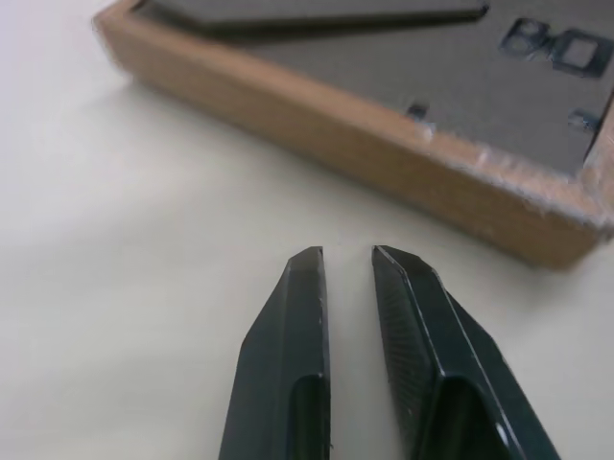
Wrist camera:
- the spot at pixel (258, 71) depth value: 11 centimeters
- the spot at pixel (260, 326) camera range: 7 centimeters
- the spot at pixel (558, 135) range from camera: 9 centimeters
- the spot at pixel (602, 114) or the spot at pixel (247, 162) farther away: The spot at pixel (247, 162)
